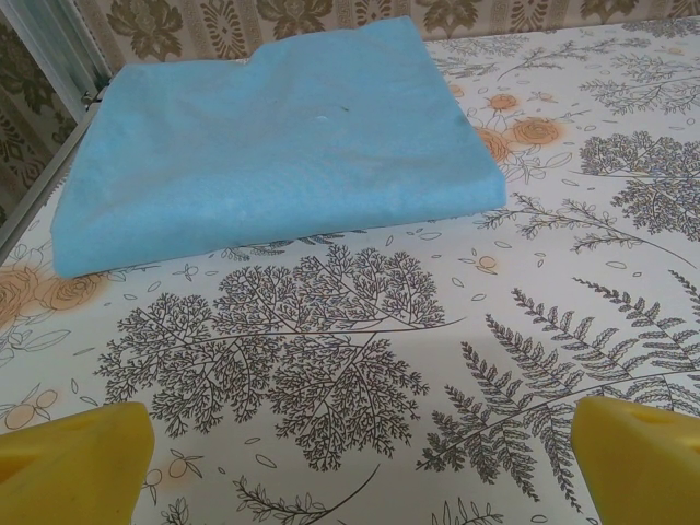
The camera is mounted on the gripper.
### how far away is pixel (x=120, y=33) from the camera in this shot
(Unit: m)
It's roughly 0.400 m from the lens.

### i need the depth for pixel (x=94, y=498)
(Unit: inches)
Looks like 3.0 in.

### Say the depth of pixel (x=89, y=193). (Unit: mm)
Roughly 226 mm from the viewpoint.

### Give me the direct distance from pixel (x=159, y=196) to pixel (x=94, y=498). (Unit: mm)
roughly 163 mm

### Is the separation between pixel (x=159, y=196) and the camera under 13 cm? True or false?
False

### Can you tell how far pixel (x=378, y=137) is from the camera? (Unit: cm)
Its depth is about 23.9 cm.

